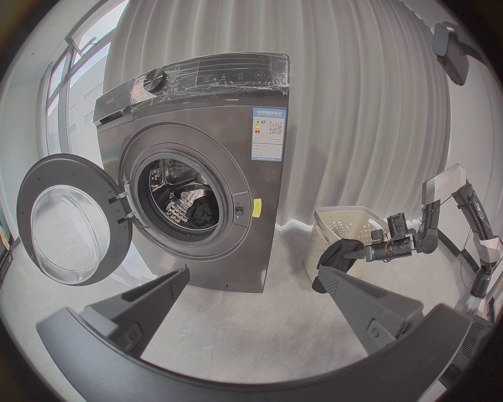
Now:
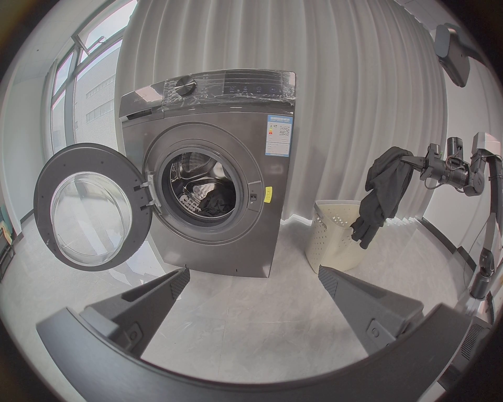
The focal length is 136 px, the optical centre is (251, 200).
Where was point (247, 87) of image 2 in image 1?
[225, 74]
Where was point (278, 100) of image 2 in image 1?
[266, 88]
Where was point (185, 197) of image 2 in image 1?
[172, 204]
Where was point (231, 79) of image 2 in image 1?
[207, 66]
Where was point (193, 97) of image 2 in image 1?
[163, 93]
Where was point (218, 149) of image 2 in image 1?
[196, 154]
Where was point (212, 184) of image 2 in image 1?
[201, 190]
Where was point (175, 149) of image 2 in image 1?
[148, 156]
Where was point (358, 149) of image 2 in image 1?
[361, 149]
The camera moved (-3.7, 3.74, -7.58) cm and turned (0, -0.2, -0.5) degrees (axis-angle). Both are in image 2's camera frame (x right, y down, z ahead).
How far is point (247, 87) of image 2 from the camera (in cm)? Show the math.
Same point in image 1: (225, 74)
Lens distortion: too large to triangulate
Depth ≈ 28.3 cm
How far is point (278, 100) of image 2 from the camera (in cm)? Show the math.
Same point in image 1: (266, 88)
Lens distortion: too large to triangulate
Depth ≈ 29.0 cm
